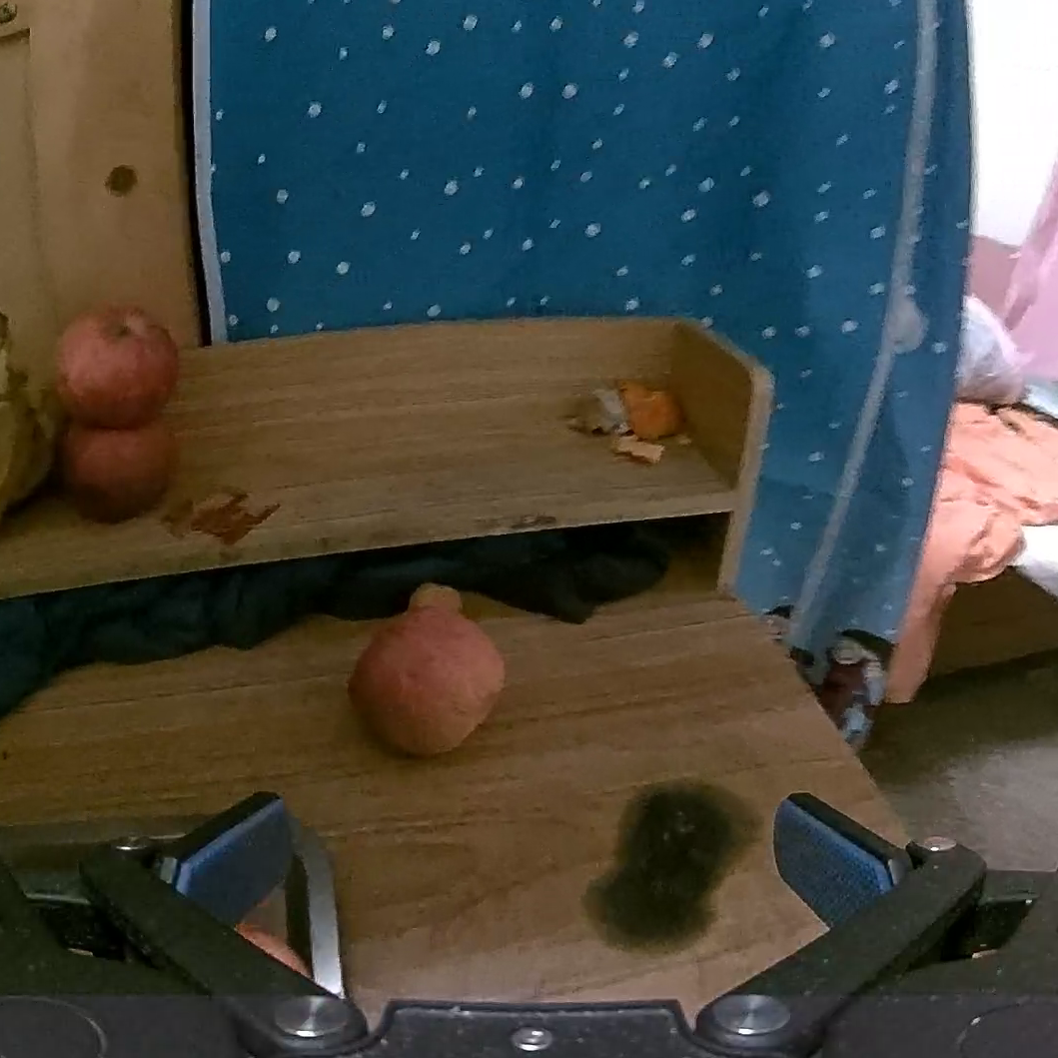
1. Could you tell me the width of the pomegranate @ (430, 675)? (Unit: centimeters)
Approximately 6.7 cm.
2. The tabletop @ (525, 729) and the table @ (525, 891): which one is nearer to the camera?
The table.
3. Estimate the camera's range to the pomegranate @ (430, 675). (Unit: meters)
Approximately 0.301 m.
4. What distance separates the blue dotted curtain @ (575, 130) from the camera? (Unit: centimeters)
Approximately 35.9 cm.
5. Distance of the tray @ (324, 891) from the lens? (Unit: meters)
Approximately 0.265 m.
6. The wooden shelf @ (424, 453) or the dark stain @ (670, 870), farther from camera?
The wooden shelf.
